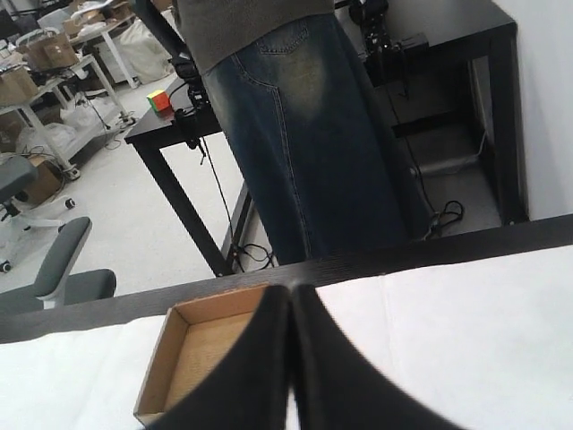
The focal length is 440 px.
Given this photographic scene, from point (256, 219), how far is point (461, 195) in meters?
0.92

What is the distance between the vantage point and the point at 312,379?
0.07m

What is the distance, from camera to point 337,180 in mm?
1199

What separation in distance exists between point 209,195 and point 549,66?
1.76 meters

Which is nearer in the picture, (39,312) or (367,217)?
(39,312)

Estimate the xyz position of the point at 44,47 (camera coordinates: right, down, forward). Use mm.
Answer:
(-1885, -1137, 3426)

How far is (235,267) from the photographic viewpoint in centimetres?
186.3

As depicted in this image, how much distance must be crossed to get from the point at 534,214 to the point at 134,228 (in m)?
1.94

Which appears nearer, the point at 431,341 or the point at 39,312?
the point at 431,341

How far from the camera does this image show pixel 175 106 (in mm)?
1443

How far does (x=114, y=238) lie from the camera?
243.7 centimetres

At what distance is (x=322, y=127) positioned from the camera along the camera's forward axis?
1114mm

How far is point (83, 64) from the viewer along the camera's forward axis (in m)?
3.83

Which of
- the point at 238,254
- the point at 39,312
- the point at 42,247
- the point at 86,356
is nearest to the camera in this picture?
the point at 86,356

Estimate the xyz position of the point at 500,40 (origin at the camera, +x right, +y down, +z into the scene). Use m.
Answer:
(0.555, -0.401, 1.153)

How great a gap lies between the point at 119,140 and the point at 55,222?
1.19 metres

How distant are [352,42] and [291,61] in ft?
0.67

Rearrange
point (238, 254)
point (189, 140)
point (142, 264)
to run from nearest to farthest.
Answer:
1. point (189, 140)
2. point (238, 254)
3. point (142, 264)

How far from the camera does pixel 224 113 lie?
112.9cm

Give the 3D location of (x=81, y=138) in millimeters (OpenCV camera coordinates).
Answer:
(-1602, -437, 3424)

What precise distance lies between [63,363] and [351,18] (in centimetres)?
102.8

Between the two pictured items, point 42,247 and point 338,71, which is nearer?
point 338,71

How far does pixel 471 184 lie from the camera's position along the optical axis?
5.751ft
